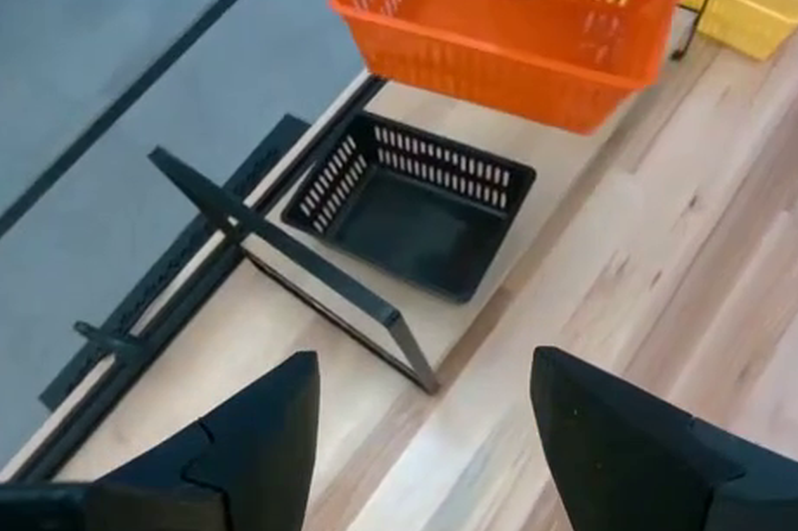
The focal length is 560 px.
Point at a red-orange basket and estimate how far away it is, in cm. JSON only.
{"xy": [483, 56], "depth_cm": 27.2}
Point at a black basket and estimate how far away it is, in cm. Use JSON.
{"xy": [411, 199], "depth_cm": 46.9}
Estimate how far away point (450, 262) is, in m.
0.437
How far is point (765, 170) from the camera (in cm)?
46.2
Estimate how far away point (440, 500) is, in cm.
40.7
